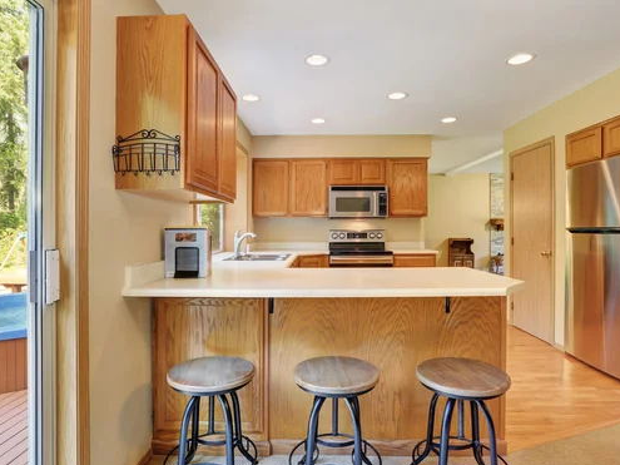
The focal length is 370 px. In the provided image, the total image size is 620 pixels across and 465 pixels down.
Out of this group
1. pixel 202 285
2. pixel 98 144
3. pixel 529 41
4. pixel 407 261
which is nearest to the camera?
pixel 98 144

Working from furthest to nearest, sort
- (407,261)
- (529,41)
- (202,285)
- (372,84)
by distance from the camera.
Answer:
(407,261), (372,84), (529,41), (202,285)

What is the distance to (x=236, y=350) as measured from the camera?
1858 millimetres

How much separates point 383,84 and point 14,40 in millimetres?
2524

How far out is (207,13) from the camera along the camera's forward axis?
196cm

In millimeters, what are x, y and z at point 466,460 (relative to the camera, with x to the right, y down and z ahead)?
(763, 1118, 1898)

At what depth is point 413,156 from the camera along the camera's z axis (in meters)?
4.77

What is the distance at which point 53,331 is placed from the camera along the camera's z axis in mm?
1249

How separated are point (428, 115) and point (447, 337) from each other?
106 inches

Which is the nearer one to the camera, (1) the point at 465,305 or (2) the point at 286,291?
(2) the point at 286,291

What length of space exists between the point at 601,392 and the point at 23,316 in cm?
348

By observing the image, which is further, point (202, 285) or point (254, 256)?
point (254, 256)

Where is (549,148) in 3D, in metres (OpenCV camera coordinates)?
(2.30, -0.81, 3.69)

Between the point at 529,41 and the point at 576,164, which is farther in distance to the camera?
the point at 576,164

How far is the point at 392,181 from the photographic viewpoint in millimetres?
4782

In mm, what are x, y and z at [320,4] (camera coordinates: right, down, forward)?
(49, -1192, 1903)

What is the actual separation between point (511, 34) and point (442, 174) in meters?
6.45

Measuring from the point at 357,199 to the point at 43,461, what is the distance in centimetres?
394

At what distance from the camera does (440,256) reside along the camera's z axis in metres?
8.55

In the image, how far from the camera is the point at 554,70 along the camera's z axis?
2849 millimetres

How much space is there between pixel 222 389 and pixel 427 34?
2.23 metres

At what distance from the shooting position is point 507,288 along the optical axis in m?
1.65

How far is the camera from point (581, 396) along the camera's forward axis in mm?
2691
